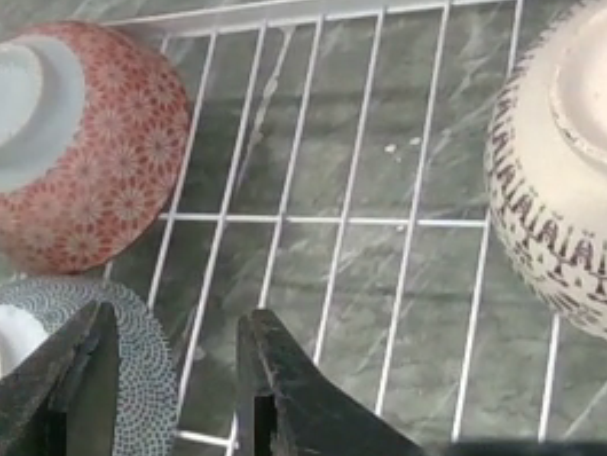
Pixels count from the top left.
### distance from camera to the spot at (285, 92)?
0.42 metres from the camera.

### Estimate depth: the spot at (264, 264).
Approximately 0.39 metres.

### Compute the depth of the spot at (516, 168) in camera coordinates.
It's 0.26 metres away.

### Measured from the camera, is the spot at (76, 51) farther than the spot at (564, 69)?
yes

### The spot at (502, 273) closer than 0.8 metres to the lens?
yes

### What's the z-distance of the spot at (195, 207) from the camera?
0.42 metres from the camera.

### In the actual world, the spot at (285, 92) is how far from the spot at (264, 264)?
It's about 0.08 metres.

